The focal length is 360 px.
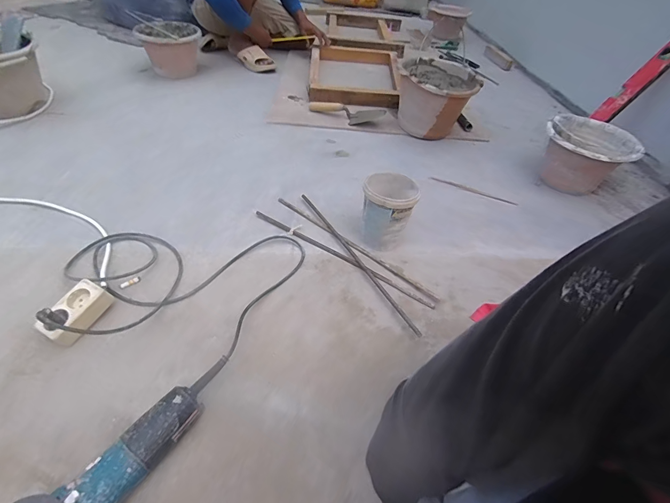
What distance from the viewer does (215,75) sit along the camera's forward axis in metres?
1.42

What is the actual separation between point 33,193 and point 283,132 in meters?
0.69

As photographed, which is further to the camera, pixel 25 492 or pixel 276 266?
pixel 276 266

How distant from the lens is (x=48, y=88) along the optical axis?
1204 millimetres

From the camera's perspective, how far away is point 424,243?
844 millimetres

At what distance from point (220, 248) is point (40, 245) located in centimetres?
36.1

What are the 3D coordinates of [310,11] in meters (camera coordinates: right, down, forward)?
(-0.152, -1.524, 2.195)

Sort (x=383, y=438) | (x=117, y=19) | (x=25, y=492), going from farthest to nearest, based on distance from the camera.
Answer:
(x=117, y=19) > (x=25, y=492) > (x=383, y=438)

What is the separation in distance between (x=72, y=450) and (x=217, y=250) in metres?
0.40

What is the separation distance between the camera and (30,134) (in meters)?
1.06

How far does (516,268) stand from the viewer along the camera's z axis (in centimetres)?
82.2

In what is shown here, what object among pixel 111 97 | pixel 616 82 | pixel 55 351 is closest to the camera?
pixel 55 351

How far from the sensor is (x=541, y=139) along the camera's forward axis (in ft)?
4.24

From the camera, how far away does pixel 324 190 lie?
963 mm

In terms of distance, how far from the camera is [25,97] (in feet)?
3.33

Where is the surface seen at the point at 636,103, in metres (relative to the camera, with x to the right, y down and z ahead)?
(0.969, -0.477, 1.122)

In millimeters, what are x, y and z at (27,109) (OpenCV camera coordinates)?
(-906, -421, 1035)

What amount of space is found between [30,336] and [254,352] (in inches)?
14.99

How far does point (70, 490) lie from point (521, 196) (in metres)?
1.13

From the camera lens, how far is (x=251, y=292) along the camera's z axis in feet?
2.35

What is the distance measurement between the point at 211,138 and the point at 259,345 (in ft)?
2.46

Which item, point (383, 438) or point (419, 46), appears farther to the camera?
point (419, 46)

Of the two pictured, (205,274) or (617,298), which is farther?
(205,274)
